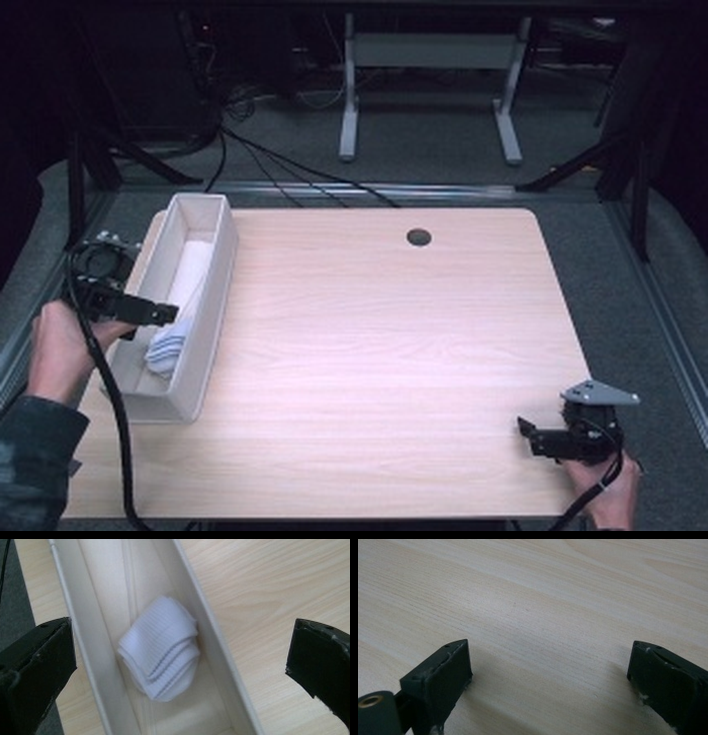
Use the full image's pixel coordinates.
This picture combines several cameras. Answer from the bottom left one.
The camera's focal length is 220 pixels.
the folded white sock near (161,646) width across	0.08 m
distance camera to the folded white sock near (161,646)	0.21 m
